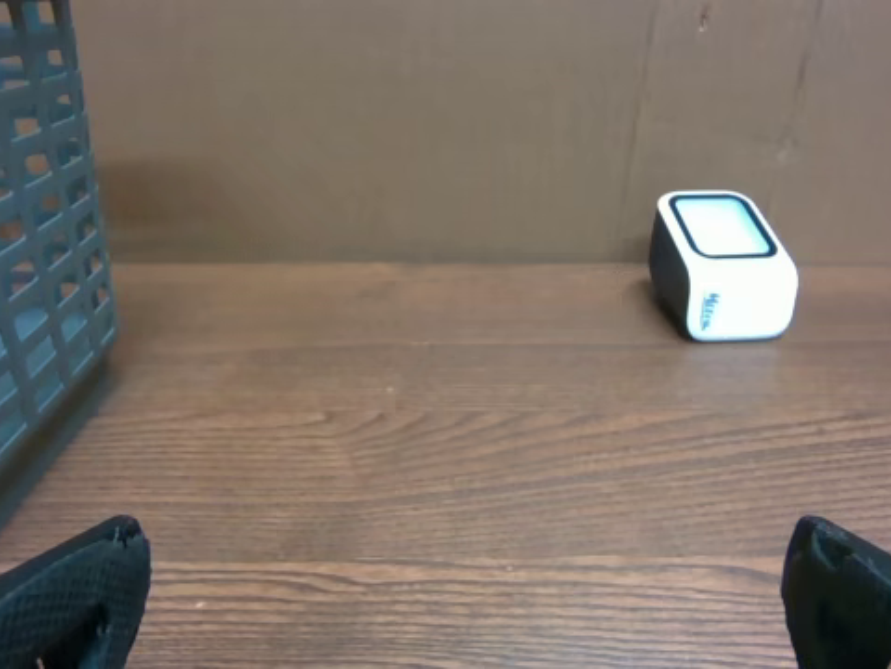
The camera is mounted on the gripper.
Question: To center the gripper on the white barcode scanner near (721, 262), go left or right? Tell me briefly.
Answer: Measured against the claw, the white barcode scanner near (721, 262) lies right.

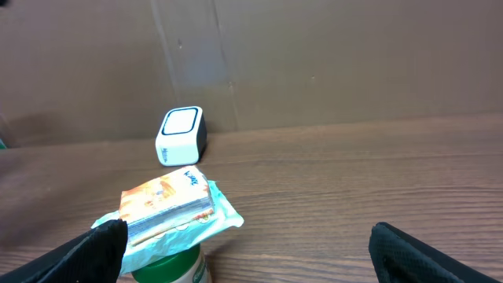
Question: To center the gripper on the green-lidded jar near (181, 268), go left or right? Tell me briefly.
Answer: Measured against the claw, the green-lidded jar near (181, 268) lies left.

